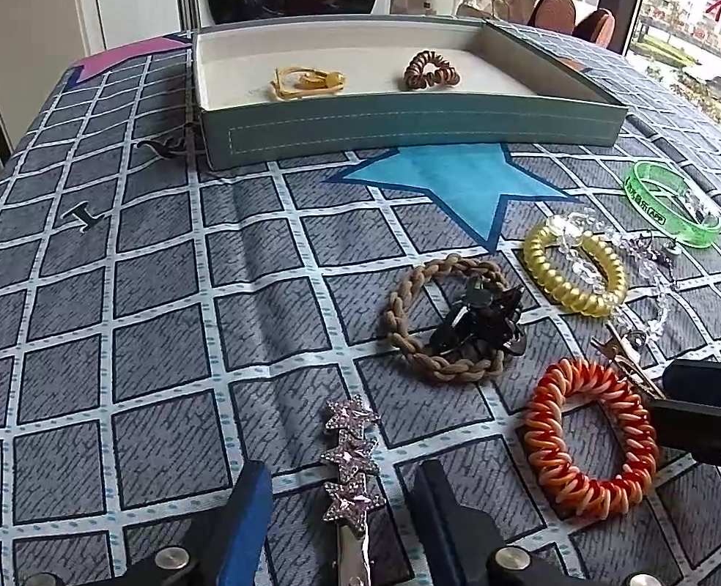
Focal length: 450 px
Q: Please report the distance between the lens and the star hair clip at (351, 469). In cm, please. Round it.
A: Maybe 12 centimeters.
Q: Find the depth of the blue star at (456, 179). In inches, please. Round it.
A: Looks like 9 inches.
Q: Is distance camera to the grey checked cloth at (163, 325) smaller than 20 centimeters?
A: Yes.
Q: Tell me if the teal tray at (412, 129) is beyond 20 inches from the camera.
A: No.
